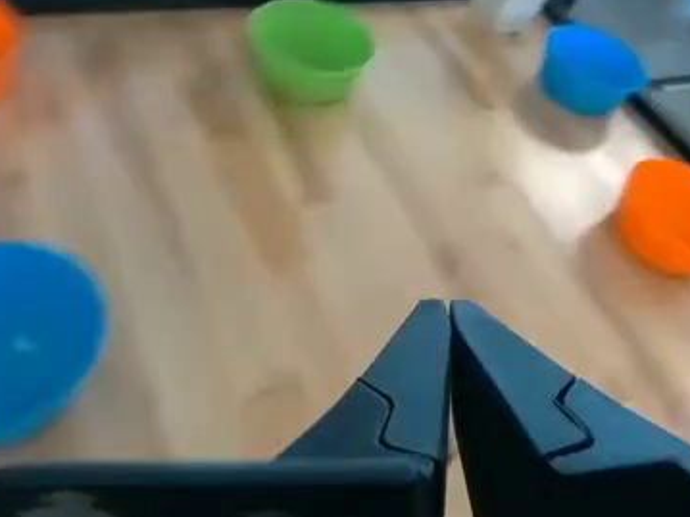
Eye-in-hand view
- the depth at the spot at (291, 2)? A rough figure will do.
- around 60 cm
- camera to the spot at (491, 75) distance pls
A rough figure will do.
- around 69 cm
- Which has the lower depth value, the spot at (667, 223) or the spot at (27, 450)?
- the spot at (27, 450)
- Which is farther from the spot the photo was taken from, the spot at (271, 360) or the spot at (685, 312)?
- the spot at (685, 312)
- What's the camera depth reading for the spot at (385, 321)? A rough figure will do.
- around 46 cm
